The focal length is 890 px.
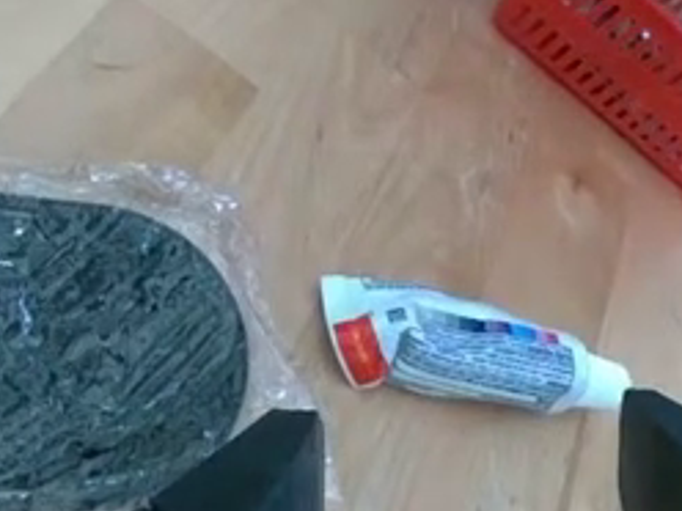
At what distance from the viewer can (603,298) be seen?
0.31 meters

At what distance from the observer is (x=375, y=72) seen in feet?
0.99

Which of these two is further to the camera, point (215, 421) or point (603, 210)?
point (603, 210)

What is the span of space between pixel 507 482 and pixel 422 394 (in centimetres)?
3.7

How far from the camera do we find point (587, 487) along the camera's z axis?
0.876 feet

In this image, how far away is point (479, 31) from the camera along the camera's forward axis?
0.34m

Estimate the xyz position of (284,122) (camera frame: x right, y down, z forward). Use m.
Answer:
(-0.017, -0.040, 0.271)

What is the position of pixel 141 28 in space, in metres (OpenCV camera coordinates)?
(-0.057, -0.065, 0.260)

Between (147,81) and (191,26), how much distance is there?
28mm

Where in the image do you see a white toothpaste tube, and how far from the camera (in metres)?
(466, 347), 0.245 metres

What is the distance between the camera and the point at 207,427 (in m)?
0.21

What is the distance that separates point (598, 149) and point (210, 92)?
16.1 centimetres

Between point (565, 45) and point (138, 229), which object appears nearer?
point (138, 229)

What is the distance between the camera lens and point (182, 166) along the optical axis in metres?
0.25

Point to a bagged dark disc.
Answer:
[23, 339]

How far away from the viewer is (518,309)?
28.5 cm

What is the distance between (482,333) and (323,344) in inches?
1.78

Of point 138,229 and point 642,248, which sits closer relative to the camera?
point 138,229

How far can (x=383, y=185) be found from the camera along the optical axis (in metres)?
0.28
